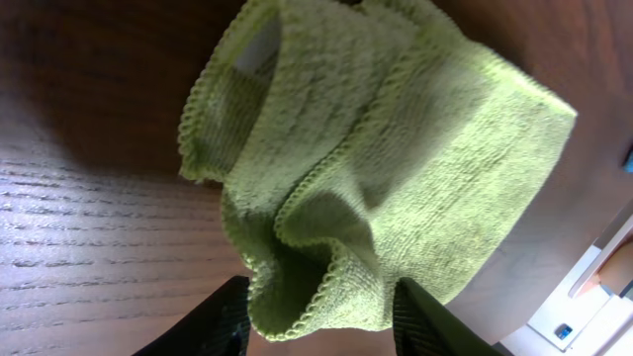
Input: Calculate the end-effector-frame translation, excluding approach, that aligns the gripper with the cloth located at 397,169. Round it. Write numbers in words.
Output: Right three centimetres, up three centimetres
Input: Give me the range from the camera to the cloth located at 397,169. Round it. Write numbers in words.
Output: Eleven centimetres
